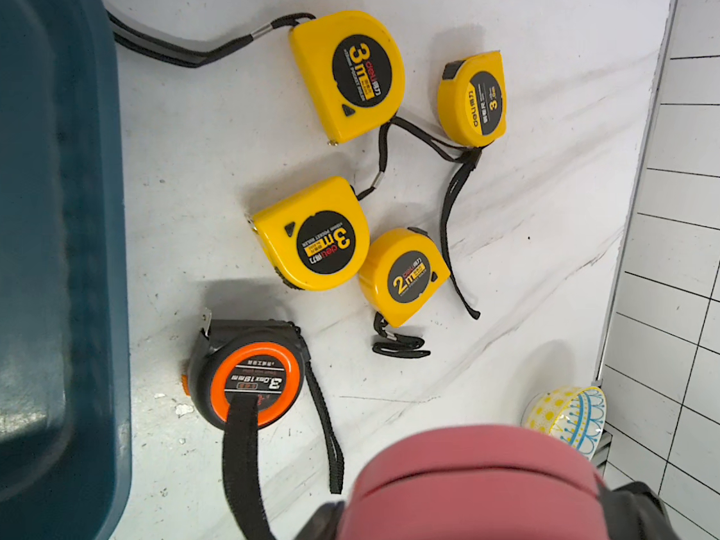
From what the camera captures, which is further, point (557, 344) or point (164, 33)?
point (557, 344)

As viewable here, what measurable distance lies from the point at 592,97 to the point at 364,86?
0.274 meters

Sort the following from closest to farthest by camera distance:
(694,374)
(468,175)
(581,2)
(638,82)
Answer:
1. (468,175)
2. (581,2)
3. (638,82)
4. (694,374)

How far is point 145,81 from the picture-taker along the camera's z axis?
0.754 feet

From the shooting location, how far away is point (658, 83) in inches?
19.19

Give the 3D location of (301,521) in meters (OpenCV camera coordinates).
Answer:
(-0.040, 0.177, 0.345)

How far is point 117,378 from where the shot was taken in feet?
0.634

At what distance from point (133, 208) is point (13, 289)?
5.4 cm

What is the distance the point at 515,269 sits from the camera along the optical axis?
39.7 cm

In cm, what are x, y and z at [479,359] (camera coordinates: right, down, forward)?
(11.7, 8.1, 40.3)

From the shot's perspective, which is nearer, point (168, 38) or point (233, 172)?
point (168, 38)

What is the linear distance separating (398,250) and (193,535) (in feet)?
0.692

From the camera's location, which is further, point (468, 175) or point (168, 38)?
point (468, 175)

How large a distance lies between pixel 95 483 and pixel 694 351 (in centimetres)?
59.1

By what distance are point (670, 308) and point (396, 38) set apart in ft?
1.565

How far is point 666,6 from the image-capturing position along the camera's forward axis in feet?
1.363

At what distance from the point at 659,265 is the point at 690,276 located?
0.133 feet

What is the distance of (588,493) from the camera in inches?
2.82

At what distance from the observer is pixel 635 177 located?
47.0cm

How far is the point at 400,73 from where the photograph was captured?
25.7 cm

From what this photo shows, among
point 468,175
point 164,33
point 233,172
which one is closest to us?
point 164,33

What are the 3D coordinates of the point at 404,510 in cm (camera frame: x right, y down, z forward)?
(0.8, 3.8, 7.2)

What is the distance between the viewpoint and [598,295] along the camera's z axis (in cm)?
49.6
